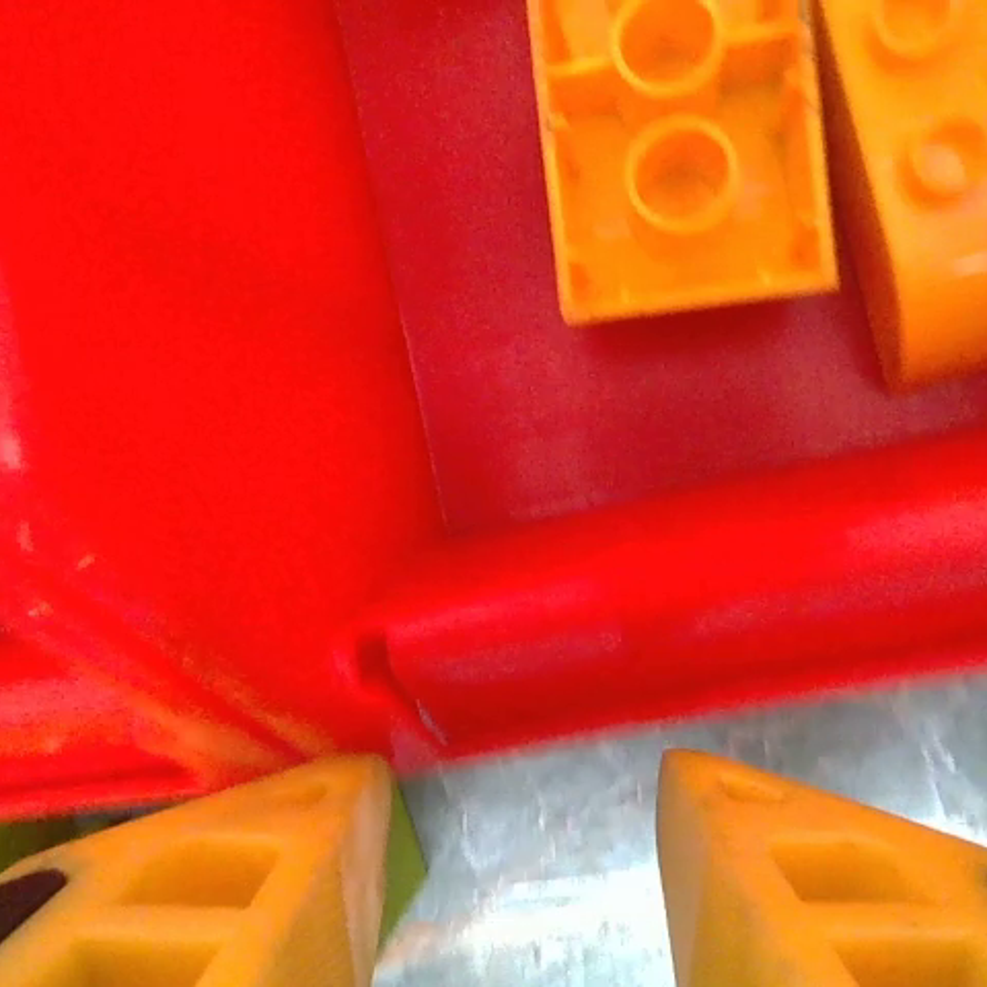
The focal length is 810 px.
TCP to the red tray at [155, 225], side/vertical/depth components (centimeters)? Answer in a sentence. -> Move 3 centimetres left, 6 centimetres up and 0 centimetres forward.
Tell me whether the hand should shift up or down, as the wrist camera sees it, to point at the orange-yellow lego at [681, 103]. Tell me briefly. -> Needs to go up.
In which direction and by how much should the end effector translate sideways to align with the orange-yellow lego at [681, 103] (centimeters)? Answer in a sentence. -> It's 2 centimetres right.
Distance the end effector must still advance to come level with the orange-yellow lego at [681, 103] (centimeters)? Tell me briefly. -> About 4 centimetres along the axis.
